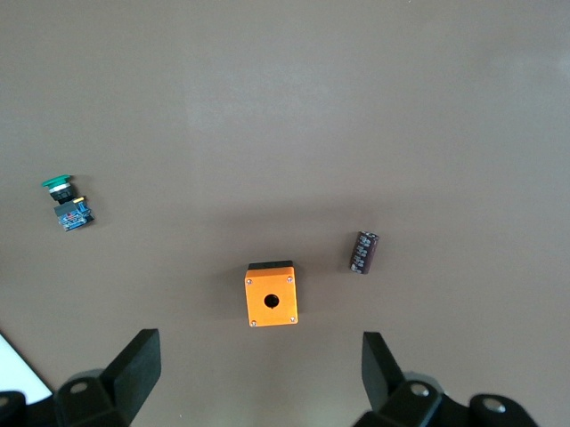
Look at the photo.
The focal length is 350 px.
> What's the depth of the table @ column 264, row 378 in this frame, in centimetres? Answer in JSON.
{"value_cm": 59.9}
> What's the depth of the surface at column 38, row 67 in this frame, in centimetres? Answer in JSON.
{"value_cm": 48.7}
> What's the depth of the surface at column 69, row 363 in this frame, in centimetres? Answer in JSON.
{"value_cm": 58.5}
> What's the depth of the surface at column 205, row 16 in this frame, in centimetres? Answer in JSON.
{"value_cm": 47.7}
> What's the depth of the surface at column 99, row 110 in this frame, in centimetres? Answer in JSON.
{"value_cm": 50.1}
> What's the depth of the surface at column 156, row 140 in this frame, in centimetres? Answer in JSON.
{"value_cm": 51.1}
